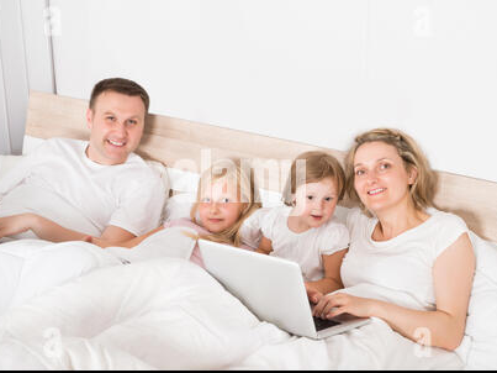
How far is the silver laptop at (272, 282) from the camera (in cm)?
128.7
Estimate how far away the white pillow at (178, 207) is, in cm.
205.1
